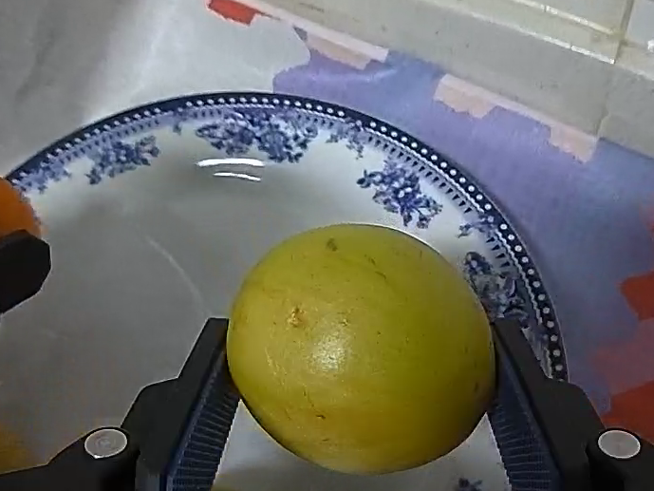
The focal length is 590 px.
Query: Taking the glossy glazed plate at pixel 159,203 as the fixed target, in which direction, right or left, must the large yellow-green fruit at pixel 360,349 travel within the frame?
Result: Left
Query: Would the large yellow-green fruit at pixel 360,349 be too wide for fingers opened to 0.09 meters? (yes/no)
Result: No
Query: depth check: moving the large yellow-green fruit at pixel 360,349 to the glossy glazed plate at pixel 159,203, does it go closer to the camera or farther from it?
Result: Farther
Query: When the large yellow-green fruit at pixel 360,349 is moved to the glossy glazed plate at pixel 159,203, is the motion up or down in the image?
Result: Up
